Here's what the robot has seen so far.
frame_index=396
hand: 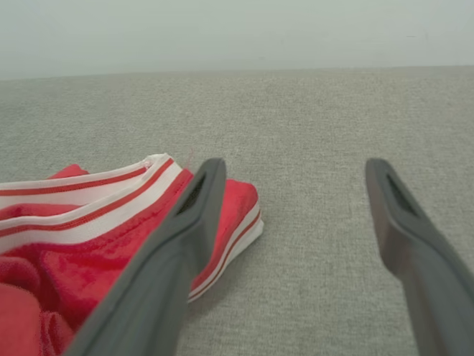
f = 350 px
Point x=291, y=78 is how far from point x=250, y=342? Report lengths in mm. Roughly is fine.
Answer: about 295 mm
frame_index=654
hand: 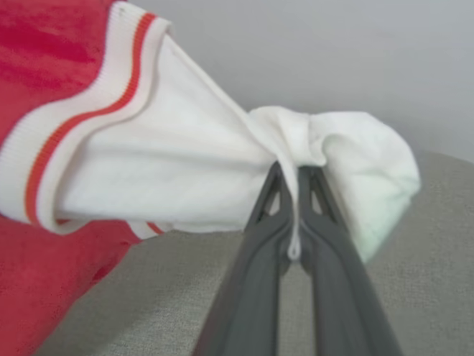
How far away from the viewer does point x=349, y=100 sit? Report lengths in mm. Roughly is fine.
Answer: about 535 mm
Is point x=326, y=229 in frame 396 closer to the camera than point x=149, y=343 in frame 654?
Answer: yes
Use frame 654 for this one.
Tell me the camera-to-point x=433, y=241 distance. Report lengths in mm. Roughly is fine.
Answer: about 341 mm
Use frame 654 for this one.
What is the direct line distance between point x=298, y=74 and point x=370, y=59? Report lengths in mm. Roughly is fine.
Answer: about 109 mm
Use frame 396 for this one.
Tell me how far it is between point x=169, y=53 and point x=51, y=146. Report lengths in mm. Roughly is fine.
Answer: about 339 mm
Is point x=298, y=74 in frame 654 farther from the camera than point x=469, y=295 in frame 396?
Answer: yes
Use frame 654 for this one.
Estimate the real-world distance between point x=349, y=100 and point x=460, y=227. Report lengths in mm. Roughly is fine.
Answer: about 263 mm
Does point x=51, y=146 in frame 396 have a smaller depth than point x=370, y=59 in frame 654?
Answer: yes
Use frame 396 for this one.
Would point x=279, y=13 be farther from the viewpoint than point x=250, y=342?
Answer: yes
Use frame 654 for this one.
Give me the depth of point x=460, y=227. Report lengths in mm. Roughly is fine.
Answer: about 351 mm
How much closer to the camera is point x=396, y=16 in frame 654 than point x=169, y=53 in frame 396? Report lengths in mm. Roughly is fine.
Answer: 216 mm
